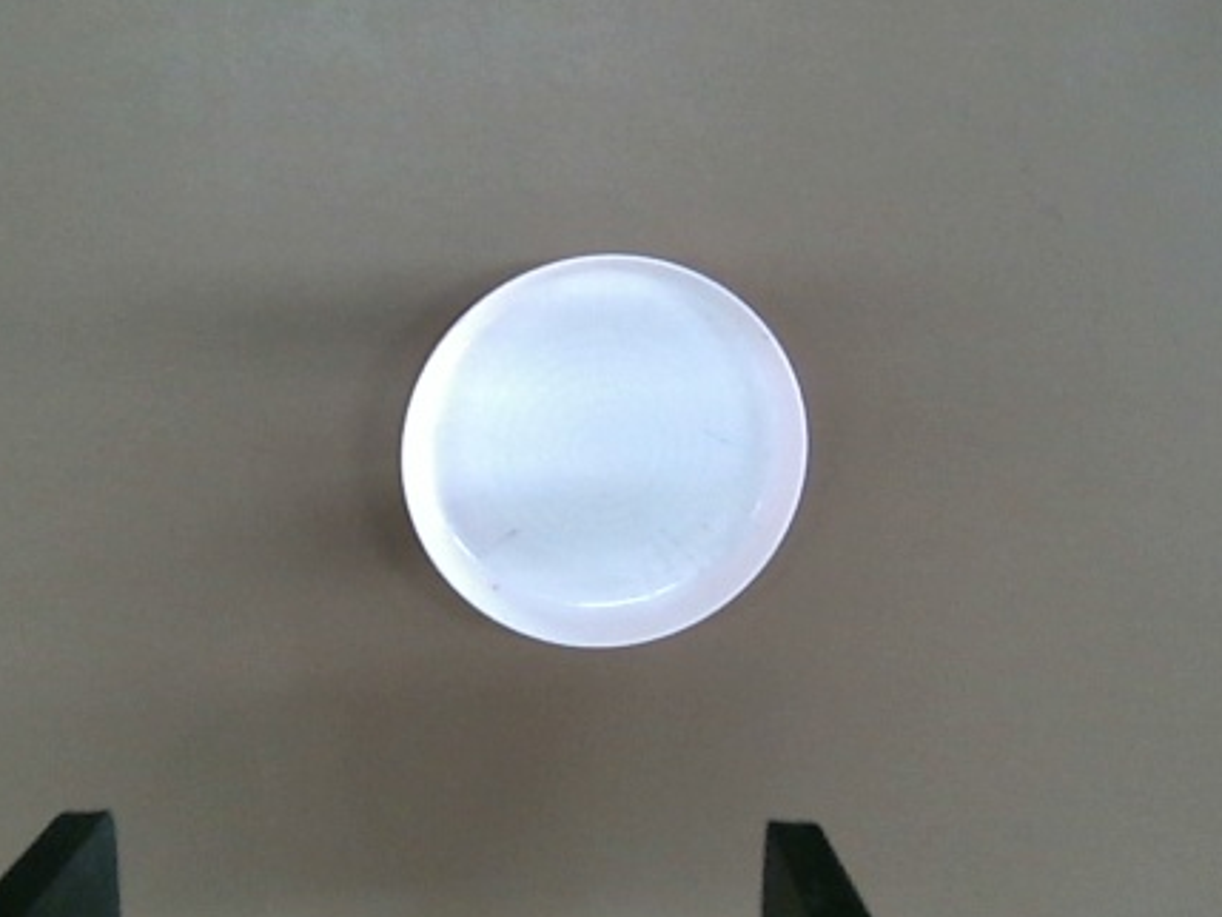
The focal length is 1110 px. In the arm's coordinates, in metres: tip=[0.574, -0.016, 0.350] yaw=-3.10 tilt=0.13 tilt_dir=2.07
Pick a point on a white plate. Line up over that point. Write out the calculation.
White plate: pixel (608, 425)
Going straight down, the gripper lands at: (444, 401)
Gap right in the image ≈ 0.075 m
Gap up in the image ≈ -0.014 m
Image right, in the arm's axes = (cos(yaw), sin(yaw)) = (cos(-3.10), sin(-3.10)) = (-0.999, -0.042)
Image up, in the arm's axes = (-sin(yaw), cos(yaw)) = (0.042, -0.999)
Move = gap right · image right + gap up · image up = 0.075 · (-0.999, -0.042) + (-0.014) · (0.042, -0.999) = (-0.076, 0.011) m
New position = tip + move = (0.574, -0.016) + (-0.076, 0.011) = (0.498, -0.005) m
Distance to move = √((-0.076)² + 0.011²) = 0.077 m
Lined up to begin with (within 0.02 m)? 0.077 ≥ 0.02, so no
